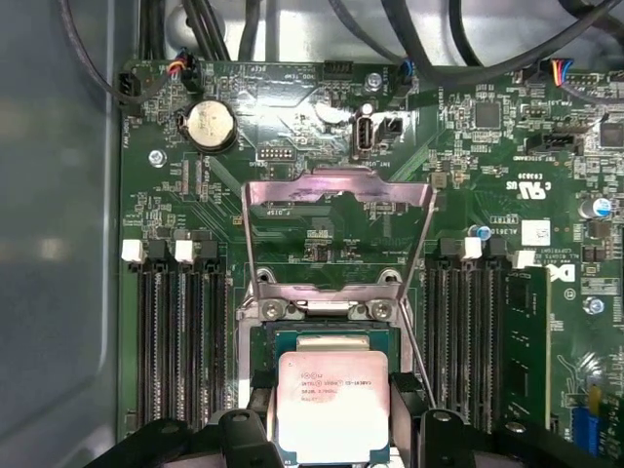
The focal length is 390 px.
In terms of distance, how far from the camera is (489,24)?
188 mm

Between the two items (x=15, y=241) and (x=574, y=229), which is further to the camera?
(x=574, y=229)

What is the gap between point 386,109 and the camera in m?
0.17

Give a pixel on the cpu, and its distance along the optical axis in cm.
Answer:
[333, 402], 14.4 cm

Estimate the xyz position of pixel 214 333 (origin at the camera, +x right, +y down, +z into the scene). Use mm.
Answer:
(-42, 41, 167)

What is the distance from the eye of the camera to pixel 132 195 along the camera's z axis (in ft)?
0.55

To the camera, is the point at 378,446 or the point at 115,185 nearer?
the point at 378,446

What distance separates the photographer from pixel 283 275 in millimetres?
170

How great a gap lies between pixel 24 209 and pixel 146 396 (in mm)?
94

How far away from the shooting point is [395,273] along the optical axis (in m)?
0.17

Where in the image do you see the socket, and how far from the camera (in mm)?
(261,343), 168 mm

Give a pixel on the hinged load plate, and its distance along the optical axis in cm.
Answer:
(336, 183), 17.1 cm

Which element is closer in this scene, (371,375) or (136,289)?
(371,375)

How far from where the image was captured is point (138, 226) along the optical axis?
16.9 centimetres

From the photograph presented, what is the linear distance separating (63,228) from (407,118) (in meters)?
0.14

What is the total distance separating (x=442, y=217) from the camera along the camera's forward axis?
173 mm

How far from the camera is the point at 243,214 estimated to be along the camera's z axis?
0.552ft

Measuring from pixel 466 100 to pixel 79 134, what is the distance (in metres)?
0.16

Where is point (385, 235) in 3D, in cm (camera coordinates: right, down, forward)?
(3.3, -0.1, 17.2)

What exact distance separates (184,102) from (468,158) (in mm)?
129
